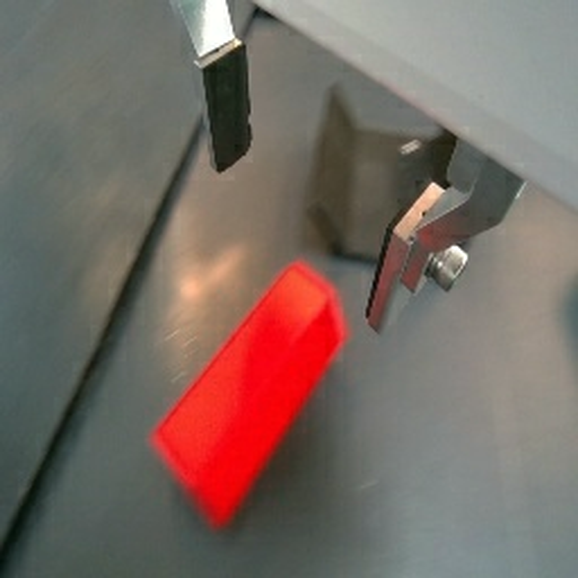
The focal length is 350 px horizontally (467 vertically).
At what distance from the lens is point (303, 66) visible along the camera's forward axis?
0.392 metres

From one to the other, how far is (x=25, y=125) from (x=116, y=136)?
0.189ft

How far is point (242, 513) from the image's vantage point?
18.3 centimetres

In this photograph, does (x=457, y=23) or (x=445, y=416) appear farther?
(x=445, y=416)

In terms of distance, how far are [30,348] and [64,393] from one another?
2.6 centimetres

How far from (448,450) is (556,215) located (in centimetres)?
19.0

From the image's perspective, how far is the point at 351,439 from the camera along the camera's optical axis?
0.657 feet

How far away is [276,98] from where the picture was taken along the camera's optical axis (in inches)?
14.33

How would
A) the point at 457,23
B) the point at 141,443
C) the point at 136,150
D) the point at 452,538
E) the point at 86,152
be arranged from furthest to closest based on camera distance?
the point at 136,150 → the point at 86,152 → the point at 141,443 → the point at 452,538 → the point at 457,23

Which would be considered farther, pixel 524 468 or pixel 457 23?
pixel 524 468

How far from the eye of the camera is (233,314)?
0.241 metres

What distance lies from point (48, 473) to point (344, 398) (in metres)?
0.170

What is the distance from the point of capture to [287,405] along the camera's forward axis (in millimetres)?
179

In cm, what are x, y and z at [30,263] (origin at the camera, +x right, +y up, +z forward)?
(-14.8, 1.1, 20.4)

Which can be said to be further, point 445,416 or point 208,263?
point 208,263

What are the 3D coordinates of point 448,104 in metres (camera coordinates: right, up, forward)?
(0.031, 0.026, 0.066)

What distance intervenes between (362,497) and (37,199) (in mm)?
232

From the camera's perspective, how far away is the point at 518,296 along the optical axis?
245mm

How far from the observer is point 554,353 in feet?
0.735

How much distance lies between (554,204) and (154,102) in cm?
34.0

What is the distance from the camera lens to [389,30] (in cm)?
6.8

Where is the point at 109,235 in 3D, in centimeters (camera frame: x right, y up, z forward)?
(-11.9, 2.7, 24.2)

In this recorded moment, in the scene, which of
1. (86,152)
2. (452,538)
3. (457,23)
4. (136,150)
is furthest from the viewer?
(136,150)
